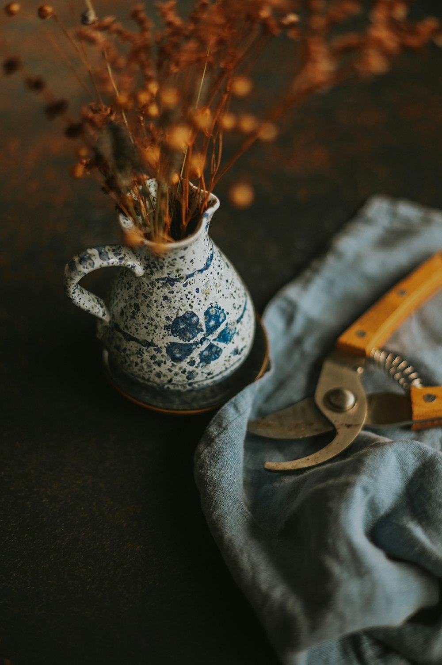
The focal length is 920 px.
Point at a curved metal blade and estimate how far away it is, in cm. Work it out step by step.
Location: (337, 417)
Endpoints: (305, 468), (357, 356)
Size in the image = sqrt((357 - 305)**2 + (468 - 356)**2) = 123 px
Real size ~ 6.8 cm
Distance from the camera = focal length * real size / size in the image = 920 * 6.8 / 123 = 50.9 cm
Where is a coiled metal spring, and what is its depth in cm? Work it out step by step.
Location: (396, 368)
Endpoints: (371, 350), (421, 386)
Size in the image = sqrt((421 - 371)**2 + (386 - 350)**2) = 62 px
Real size ~ 3.6 cm
Distance from the camera = focal length * real size / size in the image = 920 * 3.6 / 62 = 53.4 cm
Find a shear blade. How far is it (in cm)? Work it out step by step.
Location: (319, 424)
Endpoints: (247, 428), (411, 407)
Size in the image = sqrt((411 - 247)**2 + (428 - 407)**2) = 165 px
Real size ~ 9.2 cm
Distance from the camera = focal length * real size / size in the image = 920 * 9.2 / 165 = 51.3 cm
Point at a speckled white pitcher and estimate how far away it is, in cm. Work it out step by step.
Location: (170, 309)
Endpoints: (74, 256), (246, 356)
Size in the image = sqrt((246 - 74)**2 + (356 - 256)**2) = 199 px
Real size ~ 10.6 cm
Distance from the camera = focal length * real size / size in the image = 920 * 10.6 / 199 = 49.0 cm
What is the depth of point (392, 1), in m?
0.396
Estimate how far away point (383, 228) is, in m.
0.640
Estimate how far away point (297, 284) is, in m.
0.601
